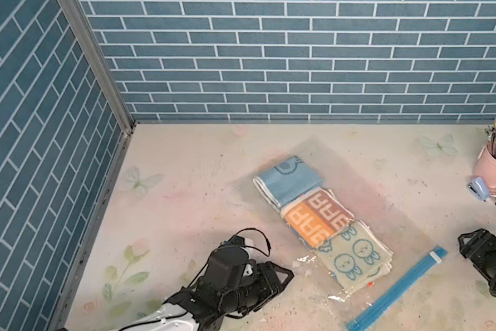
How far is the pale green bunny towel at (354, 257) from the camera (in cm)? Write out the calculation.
Opposite edges: (330, 274), (379, 240)
Physical size ≈ 14.2 cm
Size in pixels = √((379 − 330)² + (274 − 240)²) = 60 px
Focal length ≈ 410 px
Depth = focal length × physical size ÷ size in pixels = 410 × 14.2 ÷ 60 = 97.0 cm
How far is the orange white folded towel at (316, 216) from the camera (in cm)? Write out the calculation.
Opposite edges: (292, 233), (340, 199)
Physical size ≈ 14.6 cm
Size in pixels = √((340 − 292)² + (233 − 199)²) = 59 px
Depth = focal length × physical size ÷ size in pixels = 410 × 14.6 ÷ 59 = 101.5 cm
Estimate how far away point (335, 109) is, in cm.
124.0
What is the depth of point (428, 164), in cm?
114.6
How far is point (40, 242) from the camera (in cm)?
86.8
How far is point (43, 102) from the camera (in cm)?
87.8
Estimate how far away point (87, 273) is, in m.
0.94
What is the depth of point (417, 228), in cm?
101.1
